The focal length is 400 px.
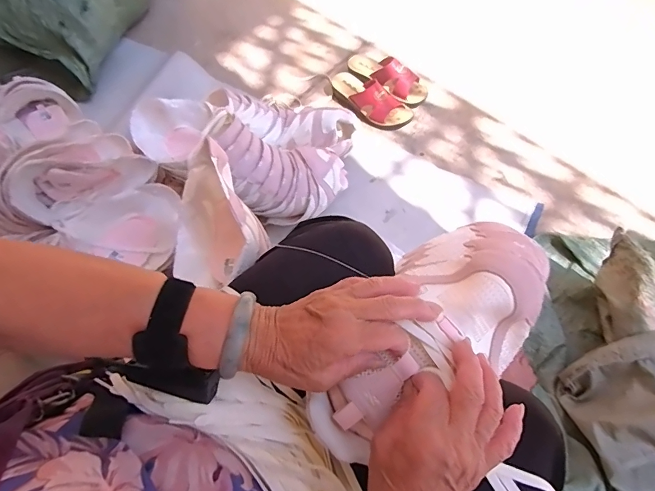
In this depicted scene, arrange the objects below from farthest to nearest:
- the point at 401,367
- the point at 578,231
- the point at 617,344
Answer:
the point at 578,231
the point at 617,344
the point at 401,367

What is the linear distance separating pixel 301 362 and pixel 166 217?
544 millimetres

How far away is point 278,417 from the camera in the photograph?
35.3 centimetres

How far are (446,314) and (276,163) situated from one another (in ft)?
1.725

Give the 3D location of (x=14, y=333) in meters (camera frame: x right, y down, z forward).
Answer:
(-0.195, 0.055, 0.253)

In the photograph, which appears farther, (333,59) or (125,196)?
(333,59)

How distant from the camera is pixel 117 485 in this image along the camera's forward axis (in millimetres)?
228

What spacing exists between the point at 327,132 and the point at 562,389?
0.654 m

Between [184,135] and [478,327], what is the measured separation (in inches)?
26.21

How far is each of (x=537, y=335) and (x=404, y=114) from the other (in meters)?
0.578

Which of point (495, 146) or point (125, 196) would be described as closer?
point (125, 196)

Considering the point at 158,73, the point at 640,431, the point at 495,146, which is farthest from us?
the point at 158,73

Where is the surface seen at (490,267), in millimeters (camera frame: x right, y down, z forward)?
(134, 18, 331)

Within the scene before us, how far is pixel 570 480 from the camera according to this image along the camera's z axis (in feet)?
2.044

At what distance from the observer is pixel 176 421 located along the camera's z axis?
0.327m

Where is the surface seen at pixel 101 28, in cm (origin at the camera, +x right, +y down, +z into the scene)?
(-55.3, -53.3, 99.5)

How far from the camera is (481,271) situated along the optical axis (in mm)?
333

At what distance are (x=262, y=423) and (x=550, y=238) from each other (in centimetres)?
73.5

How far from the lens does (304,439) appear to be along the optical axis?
36.5 centimetres

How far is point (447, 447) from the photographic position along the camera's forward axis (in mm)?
257

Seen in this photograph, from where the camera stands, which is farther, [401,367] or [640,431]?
[640,431]

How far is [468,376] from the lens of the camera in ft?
0.948

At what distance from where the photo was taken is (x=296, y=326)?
293mm
